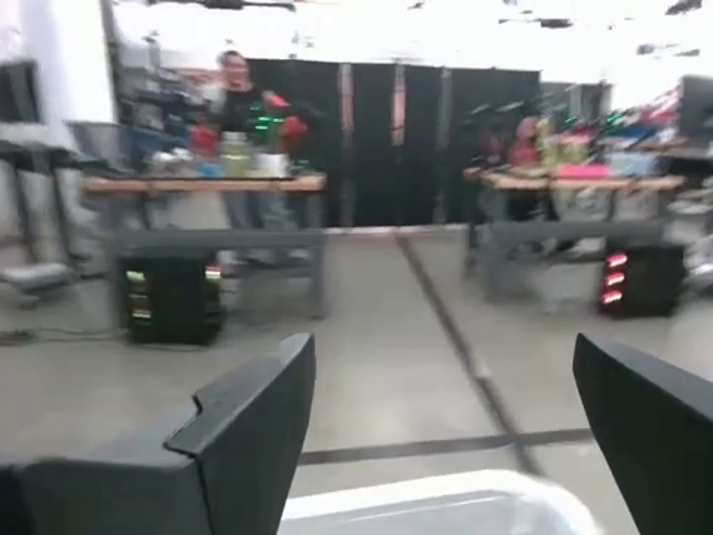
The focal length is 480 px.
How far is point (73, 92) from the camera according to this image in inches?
173.48

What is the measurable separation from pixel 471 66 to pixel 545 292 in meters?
2.237

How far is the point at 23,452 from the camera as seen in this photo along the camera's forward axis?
1.871 metres

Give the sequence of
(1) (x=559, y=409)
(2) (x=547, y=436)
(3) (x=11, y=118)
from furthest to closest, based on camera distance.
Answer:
1. (3) (x=11, y=118)
2. (1) (x=559, y=409)
3. (2) (x=547, y=436)

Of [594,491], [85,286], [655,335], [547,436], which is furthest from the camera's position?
[85,286]

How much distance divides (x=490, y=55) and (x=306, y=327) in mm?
2949

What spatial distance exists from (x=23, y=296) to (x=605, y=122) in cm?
445.5

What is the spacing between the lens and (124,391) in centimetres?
225.6

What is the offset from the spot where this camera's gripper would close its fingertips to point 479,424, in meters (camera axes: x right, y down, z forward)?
(0.477, 0.618, 1.800)

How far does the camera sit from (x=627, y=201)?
3214 millimetres

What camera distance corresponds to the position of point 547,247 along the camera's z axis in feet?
10.925

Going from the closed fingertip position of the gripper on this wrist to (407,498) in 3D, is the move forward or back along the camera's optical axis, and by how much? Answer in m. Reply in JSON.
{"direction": "forward", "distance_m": 0.092}

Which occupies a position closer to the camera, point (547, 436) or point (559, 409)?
point (547, 436)

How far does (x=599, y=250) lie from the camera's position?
3.182 m

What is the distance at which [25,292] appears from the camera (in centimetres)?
330.1

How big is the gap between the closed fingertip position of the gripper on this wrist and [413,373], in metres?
2.294

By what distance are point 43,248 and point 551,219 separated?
3528 millimetres

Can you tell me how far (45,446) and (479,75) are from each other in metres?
4.187

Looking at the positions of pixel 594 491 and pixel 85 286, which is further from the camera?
pixel 85 286

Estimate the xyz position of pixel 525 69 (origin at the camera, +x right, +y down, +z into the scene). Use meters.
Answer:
(1.521, -1.791, 4.179)

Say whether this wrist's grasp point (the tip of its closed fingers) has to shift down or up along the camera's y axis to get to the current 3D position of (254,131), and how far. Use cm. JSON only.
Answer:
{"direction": "up", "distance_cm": 83.6}

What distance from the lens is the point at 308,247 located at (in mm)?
2916

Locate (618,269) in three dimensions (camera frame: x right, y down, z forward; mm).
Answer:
(1674, 14, 2902)

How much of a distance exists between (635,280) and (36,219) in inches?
157.23

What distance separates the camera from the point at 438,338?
106.96 inches

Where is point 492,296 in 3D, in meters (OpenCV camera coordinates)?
(0.973, 0.206, 3.350)

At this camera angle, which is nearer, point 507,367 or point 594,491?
point 594,491
